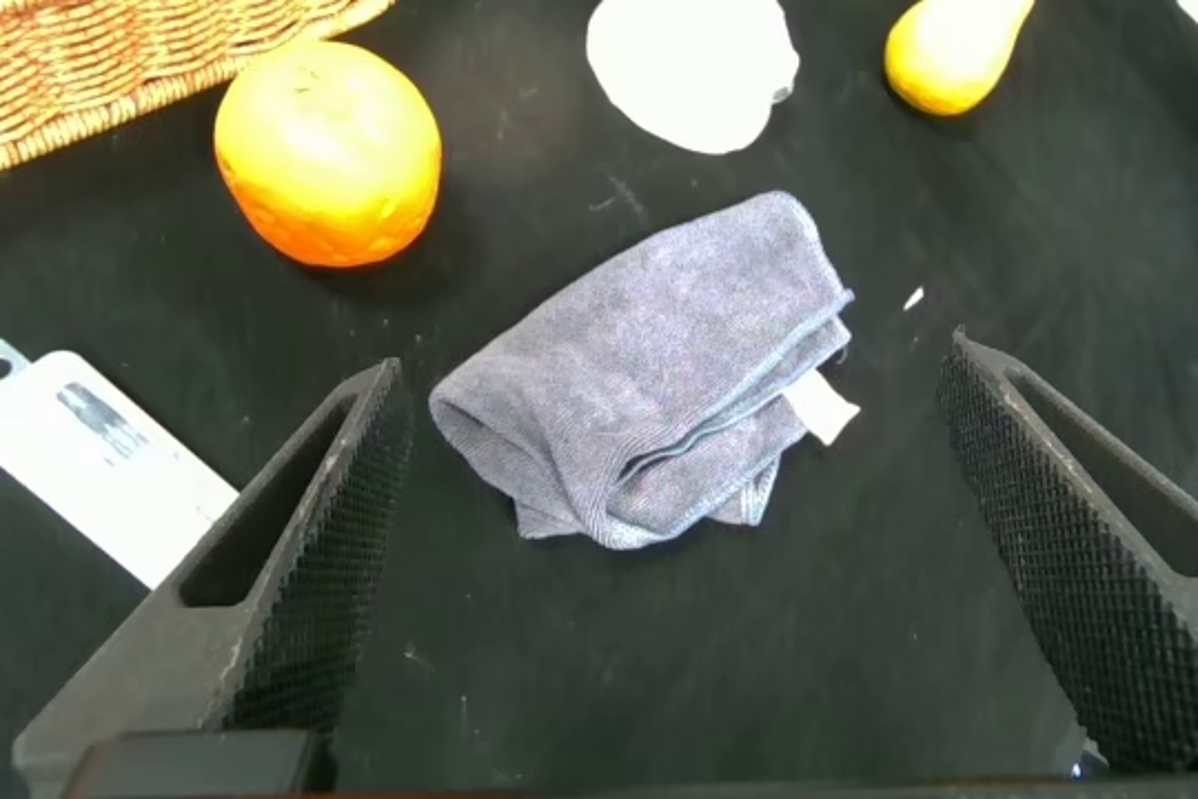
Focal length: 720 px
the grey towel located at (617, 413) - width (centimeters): 12
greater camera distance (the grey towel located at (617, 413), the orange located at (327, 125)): grey towel
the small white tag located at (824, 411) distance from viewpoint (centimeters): 30
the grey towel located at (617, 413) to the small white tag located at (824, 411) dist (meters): 0.10
